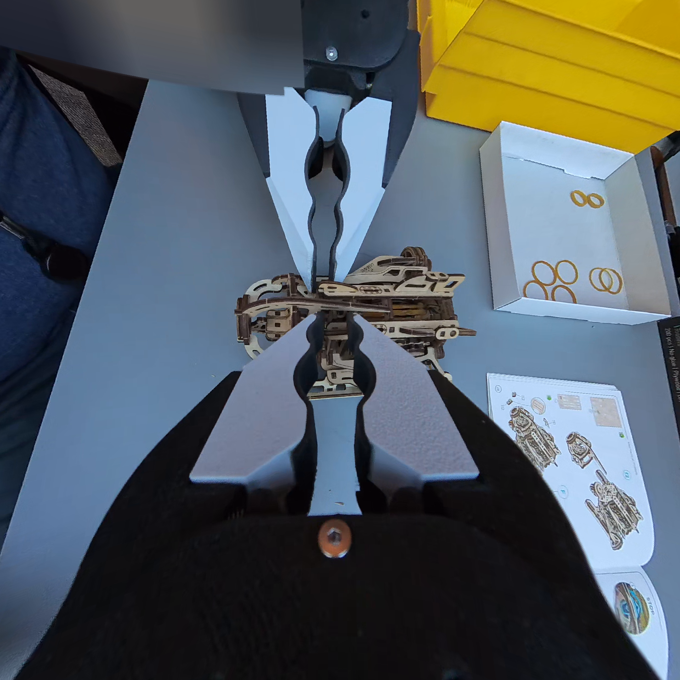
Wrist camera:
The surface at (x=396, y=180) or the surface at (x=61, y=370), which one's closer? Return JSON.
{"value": "surface at (x=61, y=370)"}
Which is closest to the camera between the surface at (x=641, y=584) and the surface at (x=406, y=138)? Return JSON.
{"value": "surface at (x=406, y=138)"}
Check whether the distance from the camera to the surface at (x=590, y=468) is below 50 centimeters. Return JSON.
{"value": true}
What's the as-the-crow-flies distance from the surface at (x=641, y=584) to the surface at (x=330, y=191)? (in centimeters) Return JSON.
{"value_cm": 42.6}
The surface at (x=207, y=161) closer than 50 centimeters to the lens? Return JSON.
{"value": true}
